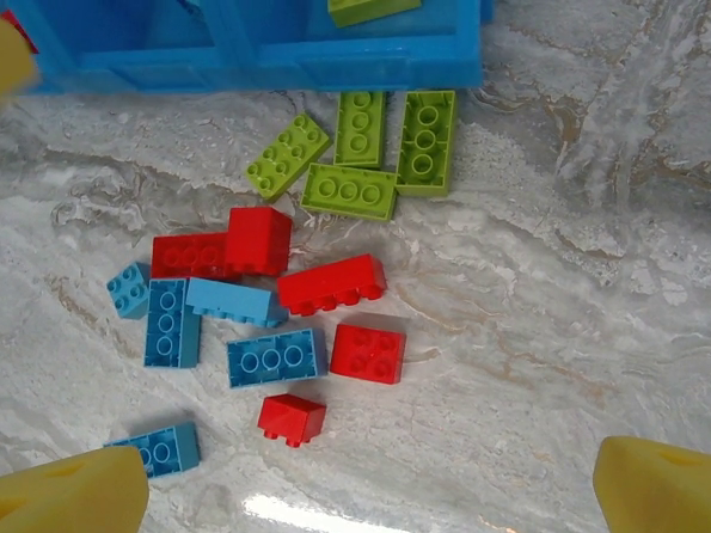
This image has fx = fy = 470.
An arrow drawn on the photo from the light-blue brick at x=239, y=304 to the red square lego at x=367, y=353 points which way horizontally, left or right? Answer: Right
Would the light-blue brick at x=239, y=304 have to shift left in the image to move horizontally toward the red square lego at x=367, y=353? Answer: No
